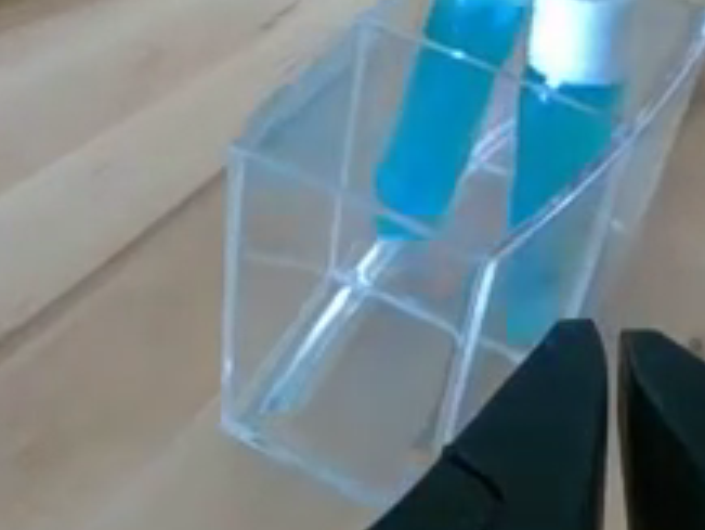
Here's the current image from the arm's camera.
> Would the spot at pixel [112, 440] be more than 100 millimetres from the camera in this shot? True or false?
true
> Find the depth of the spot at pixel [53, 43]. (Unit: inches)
14.0 inches
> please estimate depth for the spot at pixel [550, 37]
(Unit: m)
0.236 metres
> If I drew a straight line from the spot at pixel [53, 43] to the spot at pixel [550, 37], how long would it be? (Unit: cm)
18.6 centimetres
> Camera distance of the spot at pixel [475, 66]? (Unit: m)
0.247 metres
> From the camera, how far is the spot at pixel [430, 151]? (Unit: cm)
26.3 centimetres
